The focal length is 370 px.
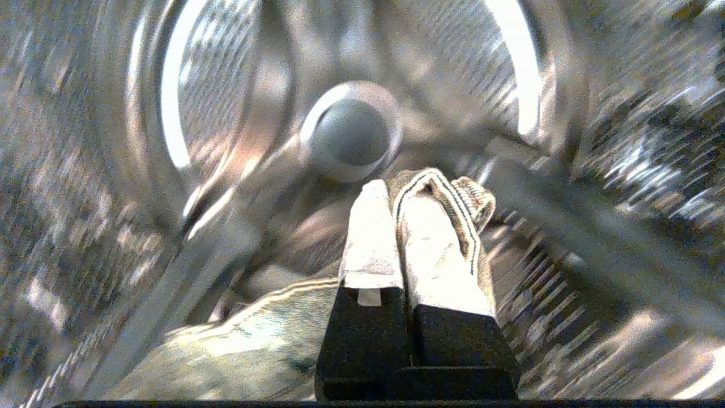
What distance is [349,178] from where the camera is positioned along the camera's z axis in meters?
0.481
